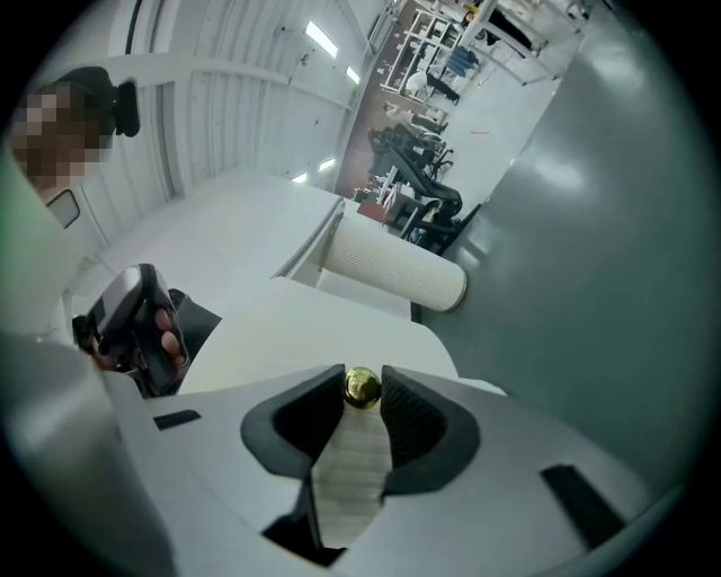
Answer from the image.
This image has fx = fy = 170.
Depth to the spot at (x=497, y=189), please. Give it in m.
About 0.71 metres.
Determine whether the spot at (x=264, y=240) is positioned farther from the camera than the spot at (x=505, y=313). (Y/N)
Y.
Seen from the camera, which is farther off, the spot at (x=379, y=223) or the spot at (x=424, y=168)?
The spot at (x=424, y=168), by depth.
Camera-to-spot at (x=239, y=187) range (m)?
I'd estimate 1.40 metres.
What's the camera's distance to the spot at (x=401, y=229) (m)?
I'd say 1.61 metres.
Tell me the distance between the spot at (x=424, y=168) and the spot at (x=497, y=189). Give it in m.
Around 1.93 metres, point to point.
